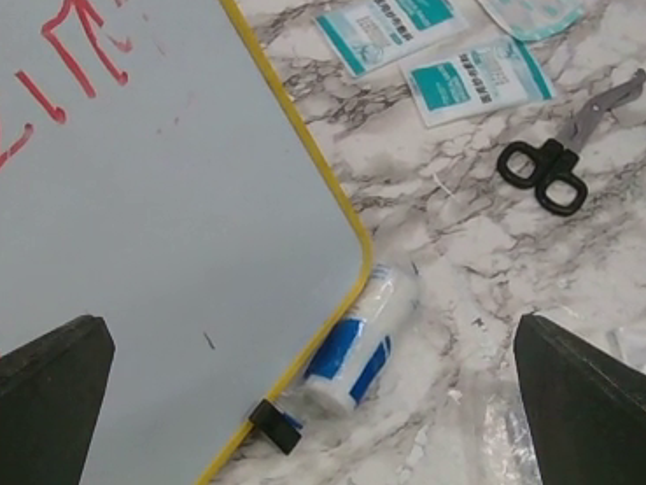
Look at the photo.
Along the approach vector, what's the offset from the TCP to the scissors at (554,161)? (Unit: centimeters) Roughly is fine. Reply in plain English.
The forward offset of the scissors at (554,161) from the gripper's fingertips along the gripper's axis is 25 centimeters.
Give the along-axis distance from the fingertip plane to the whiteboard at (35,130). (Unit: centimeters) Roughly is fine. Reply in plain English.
In the pointing direction, the distance still to close between the jaws and the whiteboard at (35,130) is 11 centimeters.
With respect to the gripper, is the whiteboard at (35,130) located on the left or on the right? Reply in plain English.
The lateral correction needed for the whiteboard at (35,130) is to the left.
